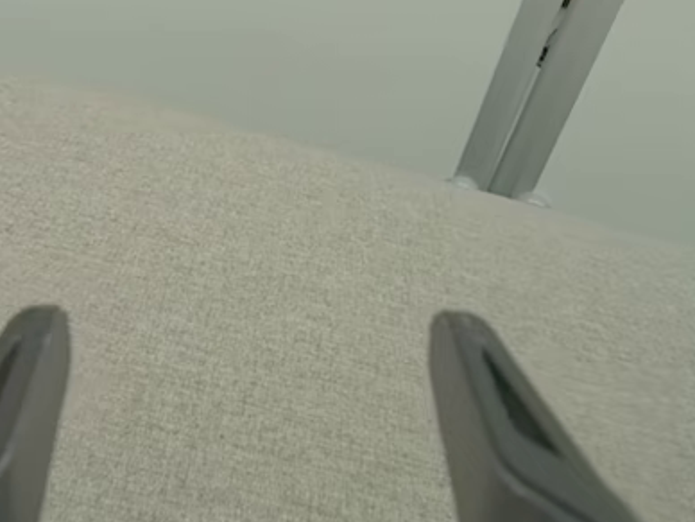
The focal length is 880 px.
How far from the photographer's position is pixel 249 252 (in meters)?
0.339

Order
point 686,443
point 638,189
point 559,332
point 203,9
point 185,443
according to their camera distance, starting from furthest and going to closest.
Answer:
1. point 638,189
2. point 203,9
3. point 559,332
4. point 686,443
5. point 185,443

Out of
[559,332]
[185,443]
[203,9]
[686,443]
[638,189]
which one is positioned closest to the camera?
[185,443]

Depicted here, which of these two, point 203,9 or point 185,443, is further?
point 203,9

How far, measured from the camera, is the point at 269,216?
37.1 cm

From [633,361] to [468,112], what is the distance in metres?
0.460

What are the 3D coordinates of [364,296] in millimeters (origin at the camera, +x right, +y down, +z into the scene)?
(6, 13, 334)

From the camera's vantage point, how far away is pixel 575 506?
7.7 cm

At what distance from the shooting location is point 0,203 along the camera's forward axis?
324 mm

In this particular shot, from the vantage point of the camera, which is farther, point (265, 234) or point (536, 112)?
point (536, 112)

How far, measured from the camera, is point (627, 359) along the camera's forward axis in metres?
0.348

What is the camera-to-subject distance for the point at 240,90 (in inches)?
30.06

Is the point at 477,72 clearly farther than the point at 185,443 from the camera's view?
Yes

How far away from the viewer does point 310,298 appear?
324mm

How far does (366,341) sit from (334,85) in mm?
488

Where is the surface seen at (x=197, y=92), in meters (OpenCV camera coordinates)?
(-0.132, -0.149, 0.764)

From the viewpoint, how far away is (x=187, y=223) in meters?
0.347

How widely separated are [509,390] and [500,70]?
0.698 metres

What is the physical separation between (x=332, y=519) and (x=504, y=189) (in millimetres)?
613

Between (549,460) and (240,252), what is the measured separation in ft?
0.862

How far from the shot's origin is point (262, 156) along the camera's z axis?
1.419ft

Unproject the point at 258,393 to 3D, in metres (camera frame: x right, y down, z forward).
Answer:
(-0.028, 0.041, 0.271)

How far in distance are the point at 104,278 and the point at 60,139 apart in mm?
118
